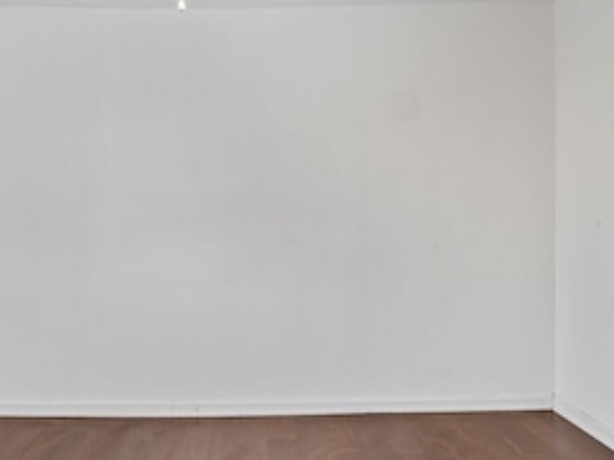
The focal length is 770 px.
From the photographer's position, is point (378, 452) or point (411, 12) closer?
point (378, 452)

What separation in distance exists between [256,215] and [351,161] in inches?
25.4

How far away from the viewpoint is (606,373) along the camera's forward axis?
4035mm

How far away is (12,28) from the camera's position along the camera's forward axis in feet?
14.7

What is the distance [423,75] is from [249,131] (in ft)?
3.53

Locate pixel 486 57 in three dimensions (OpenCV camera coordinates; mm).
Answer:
(1041, -1001, 4708)

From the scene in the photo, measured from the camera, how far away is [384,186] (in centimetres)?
465

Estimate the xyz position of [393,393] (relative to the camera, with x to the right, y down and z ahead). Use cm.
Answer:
(51, 99, 461)

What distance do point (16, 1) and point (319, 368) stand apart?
2.74m

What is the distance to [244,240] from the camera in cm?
457

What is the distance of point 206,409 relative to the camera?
4.48m

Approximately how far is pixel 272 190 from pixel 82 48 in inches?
54.5

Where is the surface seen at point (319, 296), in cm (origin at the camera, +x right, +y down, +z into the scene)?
(7, 40, 460)

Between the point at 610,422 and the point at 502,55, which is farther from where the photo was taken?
the point at 502,55

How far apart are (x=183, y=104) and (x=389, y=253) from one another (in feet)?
4.93

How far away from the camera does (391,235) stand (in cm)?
464

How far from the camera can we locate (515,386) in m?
4.66

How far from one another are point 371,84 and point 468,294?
1371mm

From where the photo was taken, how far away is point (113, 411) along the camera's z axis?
174 inches

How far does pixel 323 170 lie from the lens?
462cm
